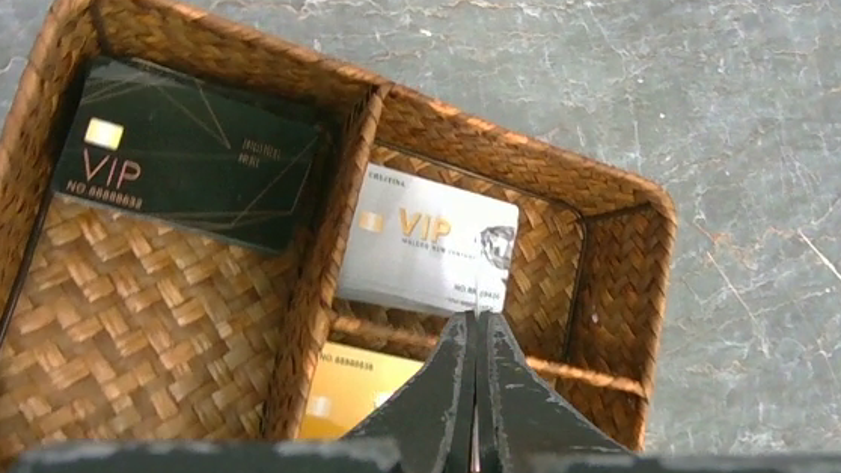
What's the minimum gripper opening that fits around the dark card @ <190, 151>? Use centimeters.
5.7cm.

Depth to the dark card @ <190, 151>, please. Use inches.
10.0in.

